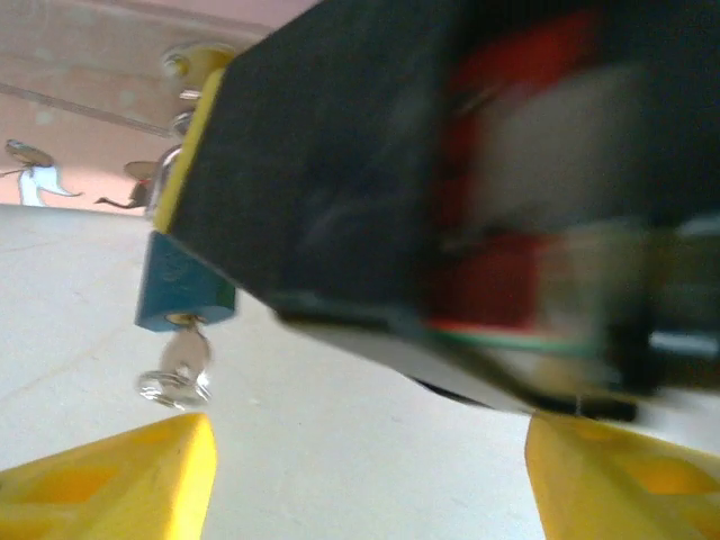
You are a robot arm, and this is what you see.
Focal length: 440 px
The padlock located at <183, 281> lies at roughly 0.093 meters from the camera.
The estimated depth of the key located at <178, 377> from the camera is 0.093 meters.
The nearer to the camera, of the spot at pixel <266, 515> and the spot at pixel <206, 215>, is the spot at pixel <206, 215>.
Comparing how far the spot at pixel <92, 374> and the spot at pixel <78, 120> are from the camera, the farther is the spot at pixel <92, 374>.
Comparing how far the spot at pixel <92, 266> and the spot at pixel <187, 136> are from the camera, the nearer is the spot at pixel <187, 136>.
